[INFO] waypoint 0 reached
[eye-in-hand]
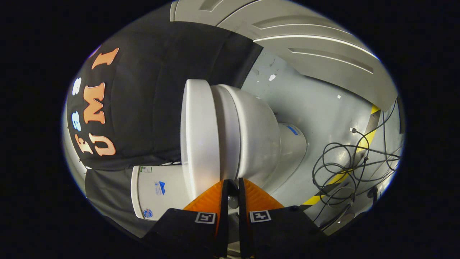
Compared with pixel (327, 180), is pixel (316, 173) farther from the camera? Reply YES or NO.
YES.
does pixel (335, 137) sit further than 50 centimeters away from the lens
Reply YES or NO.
NO.
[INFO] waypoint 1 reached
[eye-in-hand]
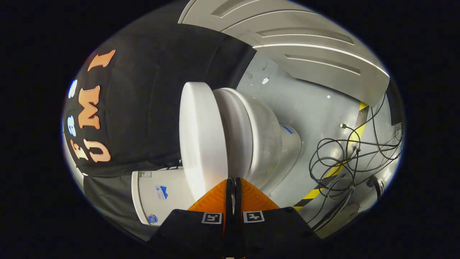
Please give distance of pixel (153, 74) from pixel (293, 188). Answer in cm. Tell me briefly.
Approximately 100.9 centimeters.
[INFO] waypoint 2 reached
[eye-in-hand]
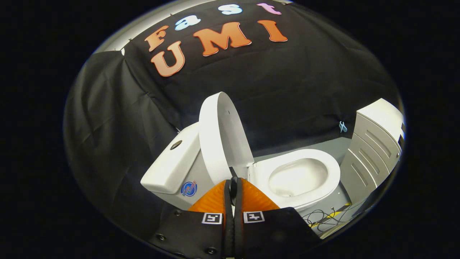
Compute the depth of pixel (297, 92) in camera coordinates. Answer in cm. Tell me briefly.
It's 78.6 centimeters away.
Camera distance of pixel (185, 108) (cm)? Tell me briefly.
It's 97.9 centimeters away.
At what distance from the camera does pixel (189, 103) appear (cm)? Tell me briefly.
Approximately 94.2 centimeters.
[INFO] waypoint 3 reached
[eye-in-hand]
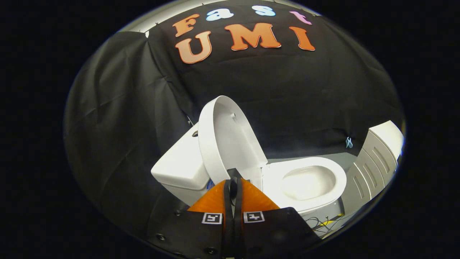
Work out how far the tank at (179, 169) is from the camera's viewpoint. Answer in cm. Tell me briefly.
The camera is 20.4 centimeters from the tank at (179, 169).
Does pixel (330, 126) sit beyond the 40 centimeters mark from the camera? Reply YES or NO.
YES.
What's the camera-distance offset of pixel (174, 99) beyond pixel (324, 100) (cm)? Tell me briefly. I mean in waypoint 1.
About 50.9 centimeters.
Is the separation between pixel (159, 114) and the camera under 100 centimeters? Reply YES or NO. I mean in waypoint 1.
YES.
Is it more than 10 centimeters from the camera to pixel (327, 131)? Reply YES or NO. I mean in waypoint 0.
YES.
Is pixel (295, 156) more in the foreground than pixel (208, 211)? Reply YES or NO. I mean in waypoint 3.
NO.
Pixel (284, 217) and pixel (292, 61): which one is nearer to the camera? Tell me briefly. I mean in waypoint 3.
Looks like pixel (284, 217).
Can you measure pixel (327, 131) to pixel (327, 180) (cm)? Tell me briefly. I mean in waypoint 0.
Somewhere around 14.3 centimeters.
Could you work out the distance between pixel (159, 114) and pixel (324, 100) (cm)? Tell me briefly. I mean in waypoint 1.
approx 97.7 centimeters
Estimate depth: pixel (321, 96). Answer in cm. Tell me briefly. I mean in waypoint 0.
Its depth is about 22.5 centimeters.
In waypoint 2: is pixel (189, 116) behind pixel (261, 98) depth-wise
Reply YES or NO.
YES.
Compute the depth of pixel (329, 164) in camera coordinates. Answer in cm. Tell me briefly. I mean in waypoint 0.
Approximately 20.4 centimeters.
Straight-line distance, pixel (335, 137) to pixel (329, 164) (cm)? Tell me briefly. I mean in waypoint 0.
Straight line: 7.5 centimeters.
